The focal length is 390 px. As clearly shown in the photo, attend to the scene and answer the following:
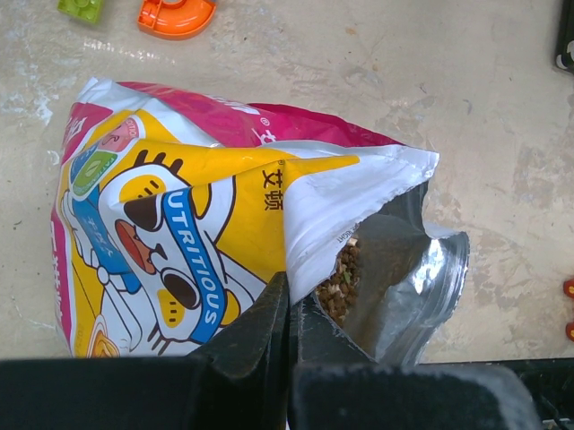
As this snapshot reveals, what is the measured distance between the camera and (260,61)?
1.382ft

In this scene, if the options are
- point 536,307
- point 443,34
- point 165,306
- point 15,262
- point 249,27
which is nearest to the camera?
point 165,306

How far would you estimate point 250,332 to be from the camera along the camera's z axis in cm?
8.9

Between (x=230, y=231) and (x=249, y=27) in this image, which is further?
(x=249, y=27)

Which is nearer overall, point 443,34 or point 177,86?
point 177,86

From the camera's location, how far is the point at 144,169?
7.10 inches

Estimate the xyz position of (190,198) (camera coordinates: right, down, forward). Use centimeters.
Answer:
(-3.9, -0.7, 16.1)

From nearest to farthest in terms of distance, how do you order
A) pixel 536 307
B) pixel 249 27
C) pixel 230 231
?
pixel 230 231 → pixel 249 27 → pixel 536 307

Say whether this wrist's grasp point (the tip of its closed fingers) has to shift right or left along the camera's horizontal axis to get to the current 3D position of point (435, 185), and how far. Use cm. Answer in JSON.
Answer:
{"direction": "right", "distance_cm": 18.5}

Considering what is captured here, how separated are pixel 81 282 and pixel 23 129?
8.65 inches

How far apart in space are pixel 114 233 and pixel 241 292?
0.073 meters

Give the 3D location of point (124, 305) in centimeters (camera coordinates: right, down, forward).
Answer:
(-8.5, 4.7, 20.7)

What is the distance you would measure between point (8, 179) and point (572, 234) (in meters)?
0.692

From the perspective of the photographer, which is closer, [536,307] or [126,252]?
[126,252]

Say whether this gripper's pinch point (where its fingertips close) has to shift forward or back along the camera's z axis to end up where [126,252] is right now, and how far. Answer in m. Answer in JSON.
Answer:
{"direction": "forward", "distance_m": 0.043}

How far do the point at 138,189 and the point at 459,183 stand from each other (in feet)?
1.378

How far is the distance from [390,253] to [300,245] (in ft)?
0.394

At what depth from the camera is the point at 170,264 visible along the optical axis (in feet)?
0.580

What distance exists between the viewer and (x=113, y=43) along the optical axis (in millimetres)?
389

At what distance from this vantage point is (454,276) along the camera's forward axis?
25.4cm

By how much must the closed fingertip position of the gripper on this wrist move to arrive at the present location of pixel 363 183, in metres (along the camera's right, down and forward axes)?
(0.028, -0.038, 0.003)

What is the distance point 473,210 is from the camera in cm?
48.7

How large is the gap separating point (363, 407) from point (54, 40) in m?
0.452

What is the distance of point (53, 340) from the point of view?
38.2 centimetres

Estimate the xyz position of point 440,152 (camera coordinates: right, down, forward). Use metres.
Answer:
(0.194, -0.079, 0.474)

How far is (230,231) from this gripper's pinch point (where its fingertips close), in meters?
0.033

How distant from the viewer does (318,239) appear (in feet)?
0.422
